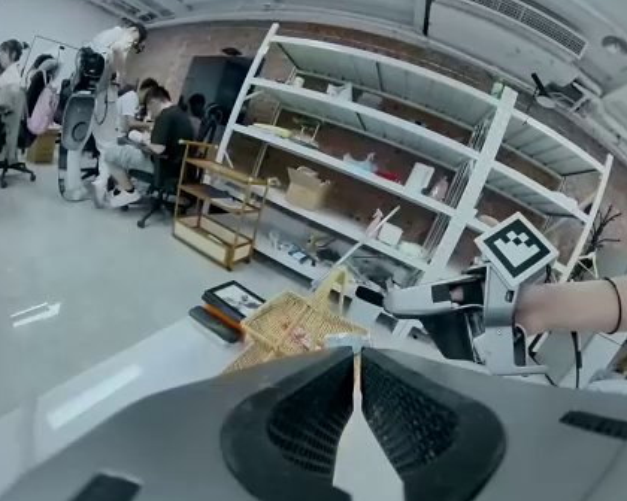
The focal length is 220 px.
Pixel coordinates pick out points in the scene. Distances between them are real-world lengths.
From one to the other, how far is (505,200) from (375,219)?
133.3cm

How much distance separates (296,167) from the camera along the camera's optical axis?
2.23 metres

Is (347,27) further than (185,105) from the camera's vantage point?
No

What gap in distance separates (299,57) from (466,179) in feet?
6.26

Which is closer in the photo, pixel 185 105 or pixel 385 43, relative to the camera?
pixel 385 43

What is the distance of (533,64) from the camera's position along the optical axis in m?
0.95

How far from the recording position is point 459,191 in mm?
1658

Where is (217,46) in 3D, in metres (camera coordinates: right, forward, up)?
(-1.462, 2.400, 2.743)

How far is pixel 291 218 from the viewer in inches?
92.59

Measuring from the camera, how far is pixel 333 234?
7.251 ft

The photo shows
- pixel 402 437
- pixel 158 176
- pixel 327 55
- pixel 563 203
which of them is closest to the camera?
pixel 402 437

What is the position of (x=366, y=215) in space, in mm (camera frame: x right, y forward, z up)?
(499, 2082, 335)

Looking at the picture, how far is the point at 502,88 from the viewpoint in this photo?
97.3 centimetres

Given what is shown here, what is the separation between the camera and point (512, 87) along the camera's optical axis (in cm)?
130.1

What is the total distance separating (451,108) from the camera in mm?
1424

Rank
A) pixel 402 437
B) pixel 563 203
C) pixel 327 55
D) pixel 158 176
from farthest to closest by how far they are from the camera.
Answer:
1. pixel 158 176
2. pixel 327 55
3. pixel 563 203
4. pixel 402 437

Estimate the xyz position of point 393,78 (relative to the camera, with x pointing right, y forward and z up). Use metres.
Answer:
(0.582, 1.422, 1.373)

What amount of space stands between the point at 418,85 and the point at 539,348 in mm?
2923

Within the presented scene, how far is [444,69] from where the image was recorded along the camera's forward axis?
153.6cm

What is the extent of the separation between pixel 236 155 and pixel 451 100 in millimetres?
2229

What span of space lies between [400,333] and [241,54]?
3.12 metres

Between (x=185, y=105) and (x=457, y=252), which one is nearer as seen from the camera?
(x=457, y=252)

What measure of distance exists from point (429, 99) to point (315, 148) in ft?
3.48
